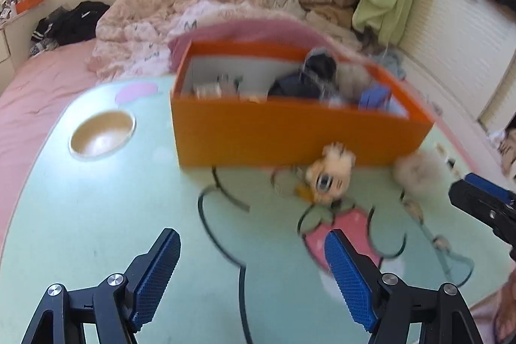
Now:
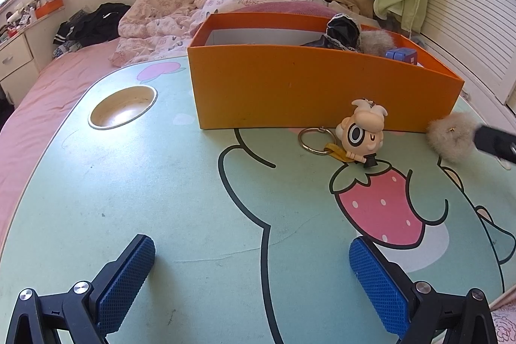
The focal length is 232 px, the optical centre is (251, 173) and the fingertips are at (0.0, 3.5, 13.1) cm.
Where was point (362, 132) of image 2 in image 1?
[330, 180]
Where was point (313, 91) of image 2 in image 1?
[286, 140]
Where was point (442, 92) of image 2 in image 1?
[411, 134]
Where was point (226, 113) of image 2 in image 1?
[204, 156]
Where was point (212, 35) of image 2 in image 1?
[191, 64]
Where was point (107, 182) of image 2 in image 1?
[94, 220]
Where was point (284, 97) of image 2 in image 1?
[259, 145]
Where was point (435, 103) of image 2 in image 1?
[403, 144]
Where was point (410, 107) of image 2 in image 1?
[378, 147]
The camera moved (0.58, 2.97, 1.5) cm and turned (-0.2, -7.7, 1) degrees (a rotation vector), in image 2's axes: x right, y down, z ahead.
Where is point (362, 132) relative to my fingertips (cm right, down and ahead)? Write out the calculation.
In image 1: (330, 180)
Lens distortion: too large to triangulate
Estimated depth ≈ 13.5 cm
Right of the camera ≈ 7.2 cm
Down from the camera ≈ -2.6 cm
From the fingertips = (right, down, depth) - fingertips = (7.2, -2.6, 13.5) - (0.0, 3.5, 13.1) = (7.2, -6.1, 0.4) cm
Between the fingers? no
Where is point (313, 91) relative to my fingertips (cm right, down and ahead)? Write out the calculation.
In image 1: (286, 140)
Lens distortion: too large to triangulate
Estimated depth ≈ 15.1 cm
Right of the camera ≈ 4.3 cm
Down from the camera ≈ -5.7 cm
From the fingertips = (right, down, depth) - fingertips = (4.3, -5.7, 15.1) - (0.0, 3.5, 13.1) = (4.3, -9.2, 2.0) cm
Between the fingers? no
